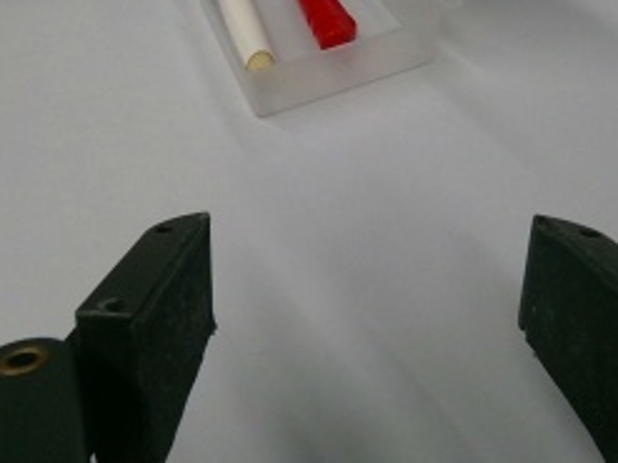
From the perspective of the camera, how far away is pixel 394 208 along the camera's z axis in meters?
0.156

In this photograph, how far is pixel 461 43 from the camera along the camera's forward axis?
0.637 feet

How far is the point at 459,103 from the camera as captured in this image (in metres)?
0.178

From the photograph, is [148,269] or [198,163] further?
[198,163]

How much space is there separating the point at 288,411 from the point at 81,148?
11.2cm

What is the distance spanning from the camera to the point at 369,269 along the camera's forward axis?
14.6 cm

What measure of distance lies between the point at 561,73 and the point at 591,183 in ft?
0.157

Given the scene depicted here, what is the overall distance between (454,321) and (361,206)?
0.042 meters

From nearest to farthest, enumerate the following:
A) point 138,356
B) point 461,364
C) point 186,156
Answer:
point 138,356, point 461,364, point 186,156

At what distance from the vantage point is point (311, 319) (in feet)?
0.457

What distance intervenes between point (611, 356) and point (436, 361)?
0.194ft

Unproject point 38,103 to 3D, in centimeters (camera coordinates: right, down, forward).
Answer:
(-9.7, -4.6, 19.3)

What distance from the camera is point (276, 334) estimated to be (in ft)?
0.452

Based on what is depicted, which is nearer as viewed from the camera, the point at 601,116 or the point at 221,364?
the point at 221,364

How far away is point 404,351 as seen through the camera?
133 mm

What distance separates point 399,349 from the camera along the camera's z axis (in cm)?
13.4

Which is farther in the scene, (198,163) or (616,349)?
(198,163)

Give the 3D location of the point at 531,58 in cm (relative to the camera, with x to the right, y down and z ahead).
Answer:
(7.8, -6.1, 18.7)

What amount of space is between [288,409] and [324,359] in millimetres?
14

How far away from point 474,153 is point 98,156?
4.72 inches

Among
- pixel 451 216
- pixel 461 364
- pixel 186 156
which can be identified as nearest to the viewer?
pixel 461 364

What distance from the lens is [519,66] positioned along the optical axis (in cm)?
18.5

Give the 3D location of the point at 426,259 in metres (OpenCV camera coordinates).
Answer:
(0.032, 0.007, 0.147)
